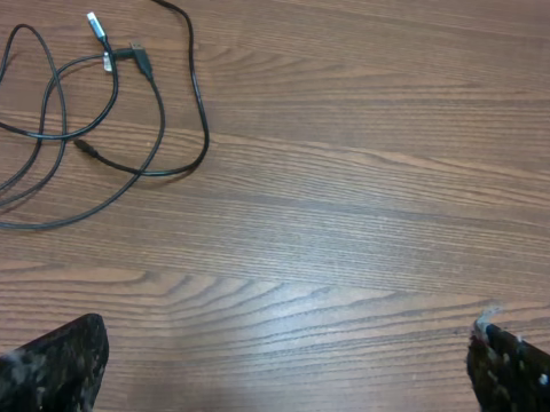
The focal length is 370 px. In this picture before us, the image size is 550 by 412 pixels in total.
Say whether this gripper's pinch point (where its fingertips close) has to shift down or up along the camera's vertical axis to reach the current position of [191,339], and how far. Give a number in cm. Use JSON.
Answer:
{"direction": "down", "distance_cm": 9.1}

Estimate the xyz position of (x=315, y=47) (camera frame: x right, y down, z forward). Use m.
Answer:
(0.053, -0.206, 0.479)

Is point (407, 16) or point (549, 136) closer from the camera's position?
point (549, 136)

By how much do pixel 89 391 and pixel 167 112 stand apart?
0.379m

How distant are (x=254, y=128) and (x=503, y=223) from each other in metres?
0.310

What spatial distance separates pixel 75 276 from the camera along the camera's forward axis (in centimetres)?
36.1

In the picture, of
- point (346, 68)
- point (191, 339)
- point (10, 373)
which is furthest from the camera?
point (346, 68)

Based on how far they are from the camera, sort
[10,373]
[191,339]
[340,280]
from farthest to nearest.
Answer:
[340,280] → [191,339] → [10,373]

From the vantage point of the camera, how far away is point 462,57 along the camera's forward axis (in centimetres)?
49.8

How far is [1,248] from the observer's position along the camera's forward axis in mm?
364

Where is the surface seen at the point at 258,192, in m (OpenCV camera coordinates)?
(-0.017, -0.014, 0.405)

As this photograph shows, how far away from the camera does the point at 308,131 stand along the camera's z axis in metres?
0.437

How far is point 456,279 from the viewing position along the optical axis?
0.391 meters

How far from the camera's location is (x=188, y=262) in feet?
1.226

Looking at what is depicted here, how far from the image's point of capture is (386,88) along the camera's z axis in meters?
0.468

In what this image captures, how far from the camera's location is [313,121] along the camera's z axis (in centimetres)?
44.1

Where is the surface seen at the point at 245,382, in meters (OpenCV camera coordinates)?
(-0.026, 0.163, 0.342)

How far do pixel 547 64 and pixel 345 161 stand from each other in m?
0.353

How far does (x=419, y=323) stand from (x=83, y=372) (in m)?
0.354

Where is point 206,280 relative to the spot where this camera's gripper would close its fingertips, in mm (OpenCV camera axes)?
(-70, 40, 275)

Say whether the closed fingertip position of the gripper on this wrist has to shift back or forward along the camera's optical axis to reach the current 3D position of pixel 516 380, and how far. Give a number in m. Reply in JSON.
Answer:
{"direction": "back", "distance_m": 0.021}

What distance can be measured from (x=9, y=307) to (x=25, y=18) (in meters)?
0.338

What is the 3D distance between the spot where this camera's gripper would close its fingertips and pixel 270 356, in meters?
0.278

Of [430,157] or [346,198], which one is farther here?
[430,157]

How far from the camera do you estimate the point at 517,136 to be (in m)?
0.462

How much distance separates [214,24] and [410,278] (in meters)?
0.390

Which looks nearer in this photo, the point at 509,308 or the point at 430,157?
the point at 509,308
